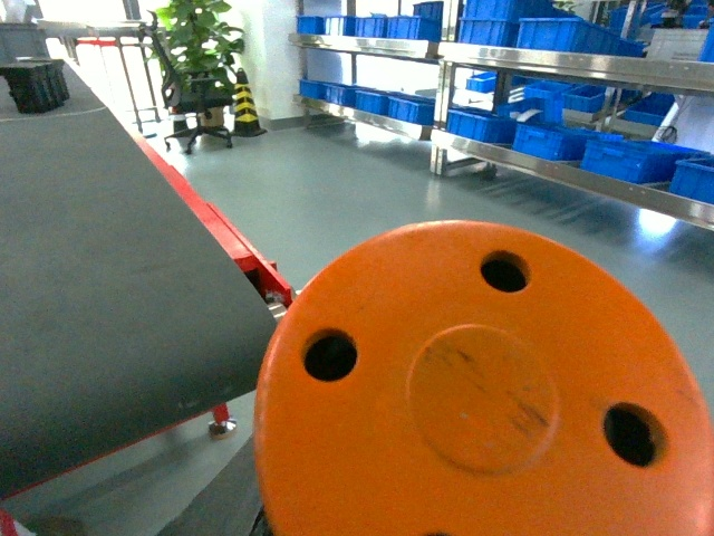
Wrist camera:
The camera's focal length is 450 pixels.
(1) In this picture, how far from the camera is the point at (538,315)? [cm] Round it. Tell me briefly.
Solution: Roughly 8cm.
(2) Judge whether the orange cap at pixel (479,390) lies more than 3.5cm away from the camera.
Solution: Yes
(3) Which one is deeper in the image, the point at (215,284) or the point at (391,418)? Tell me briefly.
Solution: The point at (215,284) is the farther one.
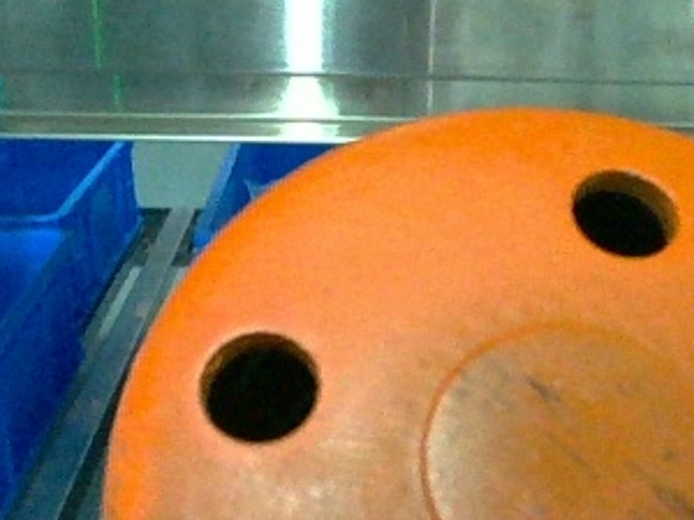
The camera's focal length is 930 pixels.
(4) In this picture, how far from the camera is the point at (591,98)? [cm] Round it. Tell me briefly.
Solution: Roughly 42cm.
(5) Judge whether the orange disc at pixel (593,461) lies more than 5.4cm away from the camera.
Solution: Yes
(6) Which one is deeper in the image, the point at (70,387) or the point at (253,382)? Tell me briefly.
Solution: The point at (70,387) is the farther one.
